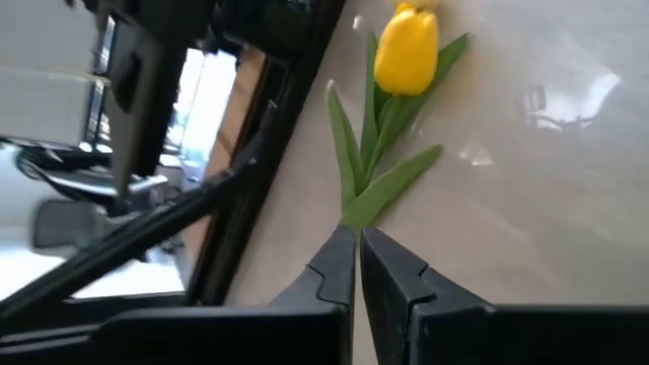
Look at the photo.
Of the point at <32, 70> and the point at <474, 296>, which one is farther from the camera?
[a] the point at <32, 70> [b] the point at <474, 296>
Answer:
[a] the point at <32, 70>
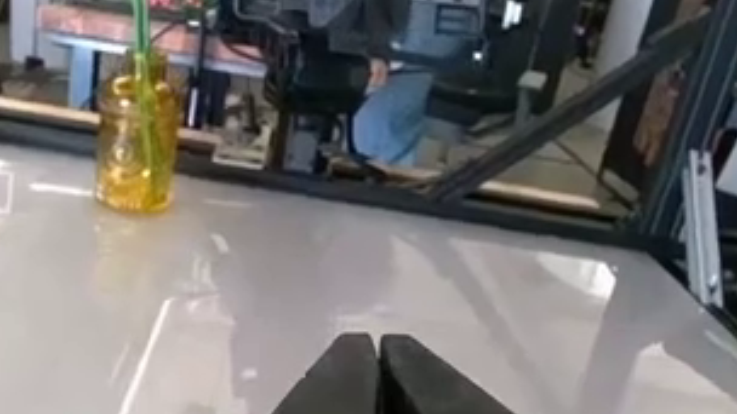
Of the point at <384, 1> and the point at <343, 139>, which one is farther from the camera?
[a] the point at <384, 1> [b] the point at <343, 139>
Answer:
[b] the point at <343, 139>
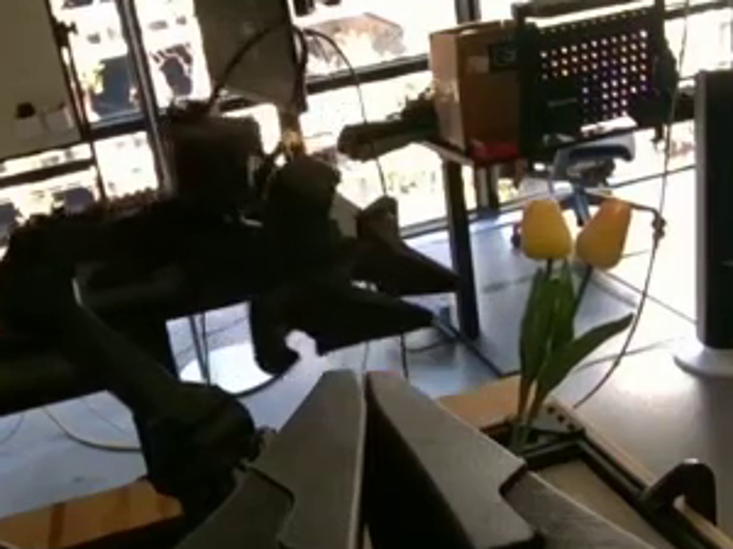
Of the point at <86, 274> and the point at <519, 10>, which one is farther from the camera?
[a] the point at <86, 274> [b] the point at <519, 10>
Answer:
[b] the point at <519, 10>
